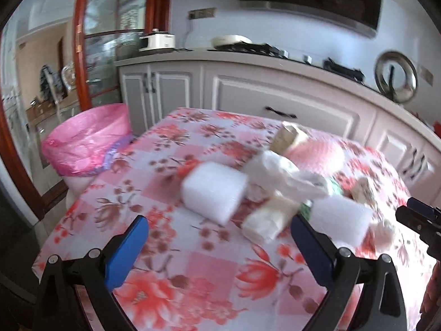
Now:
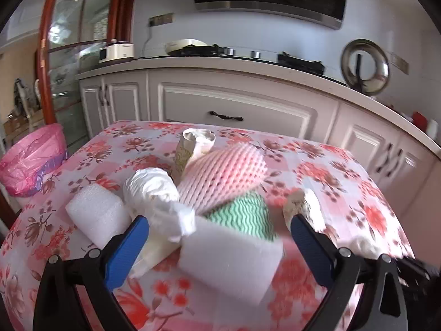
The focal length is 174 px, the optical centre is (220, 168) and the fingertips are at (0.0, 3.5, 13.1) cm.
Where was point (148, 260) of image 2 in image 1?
[278, 226]
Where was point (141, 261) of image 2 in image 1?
[275, 226]
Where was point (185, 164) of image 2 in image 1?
[283, 151]
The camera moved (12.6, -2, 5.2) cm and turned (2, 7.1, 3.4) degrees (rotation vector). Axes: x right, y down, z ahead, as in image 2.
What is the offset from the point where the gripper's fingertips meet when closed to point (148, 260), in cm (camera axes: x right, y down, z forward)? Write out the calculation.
In image 1: (278, 226)
Lens distortion: too large to triangulate
Estimated depth ≈ 14.9 cm
Right of the camera ≈ -7.4 cm
Down from the camera ≈ 9.5 cm
From the fingertips = (right, down, depth) - fingertips = (-7.4, 9.5, 14.9) - (0.0, 3.5, 13.1) = (-7.4, 6.0, 1.8) cm
Between the fingers? no
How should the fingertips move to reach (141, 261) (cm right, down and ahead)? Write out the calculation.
In image 1: (275, 226)
Lens distortion: too large to triangulate
Estimated depth ≈ 14.5 cm
Right of the camera ≈ -8.0 cm
Down from the camera ≈ 9.4 cm
From the fingertips = (right, down, depth) - fingertips = (-8.0, 9.4, 14.5) - (0.0, 3.5, 13.1) = (-8.0, 5.9, 1.4) cm
Between the fingers? no
